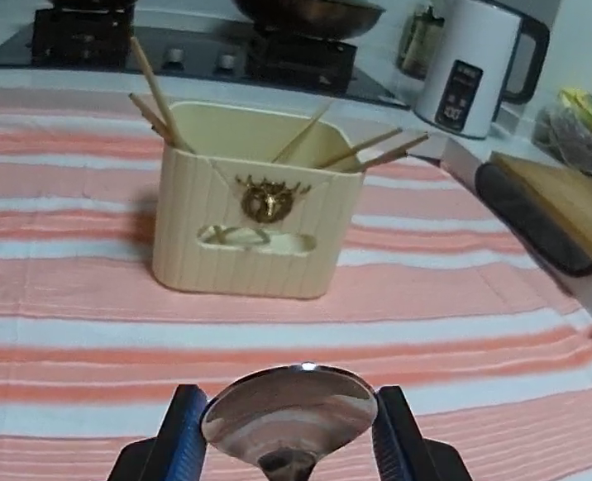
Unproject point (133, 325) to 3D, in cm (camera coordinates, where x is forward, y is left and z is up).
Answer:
(37.4, 12.4, -6.4)

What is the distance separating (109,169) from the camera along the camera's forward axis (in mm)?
577

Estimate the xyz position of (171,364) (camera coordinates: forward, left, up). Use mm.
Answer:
(351, 89, -88)

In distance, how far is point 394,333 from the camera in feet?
1.437

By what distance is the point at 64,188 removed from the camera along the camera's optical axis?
1.691 ft

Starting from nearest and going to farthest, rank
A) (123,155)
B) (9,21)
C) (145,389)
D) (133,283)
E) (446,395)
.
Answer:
1. (145,389)
2. (446,395)
3. (133,283)
4. (123,155)
5. (9,21)

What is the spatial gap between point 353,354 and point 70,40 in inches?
29.61

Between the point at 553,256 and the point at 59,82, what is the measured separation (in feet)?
2.319

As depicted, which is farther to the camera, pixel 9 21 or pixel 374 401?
pixel 9 21

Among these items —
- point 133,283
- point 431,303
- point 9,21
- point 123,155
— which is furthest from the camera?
point 9,21

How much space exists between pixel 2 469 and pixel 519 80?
2.986 ft

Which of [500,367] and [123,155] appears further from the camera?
[123,155]

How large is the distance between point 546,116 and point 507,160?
0.331 meters

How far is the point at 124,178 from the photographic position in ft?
1.854

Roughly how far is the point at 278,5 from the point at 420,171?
0.393m

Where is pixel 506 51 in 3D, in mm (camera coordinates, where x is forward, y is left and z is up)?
(775, -356, 324)

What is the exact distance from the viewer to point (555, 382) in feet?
1.393

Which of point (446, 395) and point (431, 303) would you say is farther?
point (431, 303)

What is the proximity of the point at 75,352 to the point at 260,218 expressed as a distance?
172 mm

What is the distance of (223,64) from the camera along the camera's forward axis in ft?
2.716

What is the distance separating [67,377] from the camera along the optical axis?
0.315 m

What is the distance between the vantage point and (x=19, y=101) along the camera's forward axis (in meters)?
0.619

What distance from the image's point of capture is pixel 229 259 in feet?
1.357
